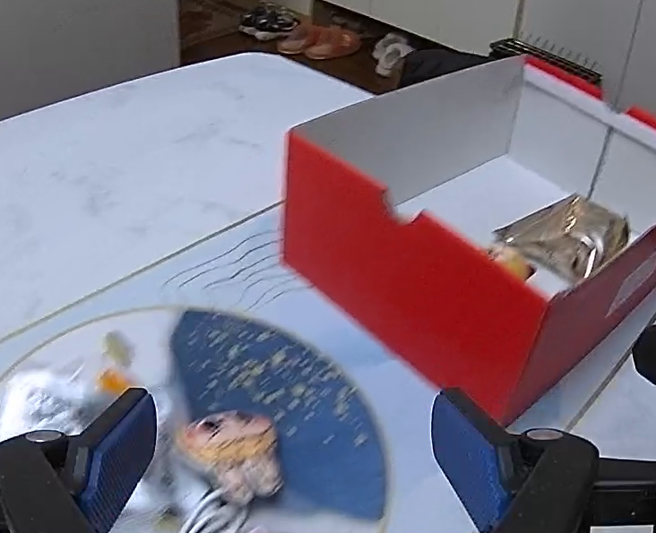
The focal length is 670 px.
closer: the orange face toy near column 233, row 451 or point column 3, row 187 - The orange face toy near column 233, row 451.
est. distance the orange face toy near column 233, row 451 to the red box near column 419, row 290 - 0.141 meters.
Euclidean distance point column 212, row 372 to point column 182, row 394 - 0.026 meters.
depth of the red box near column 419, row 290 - 0.387 meters.
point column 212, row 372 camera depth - 0.407 meters.
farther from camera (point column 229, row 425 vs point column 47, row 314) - Point column 47, row 314.
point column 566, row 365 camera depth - 0.405 meters.
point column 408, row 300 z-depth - 0.398 meters.
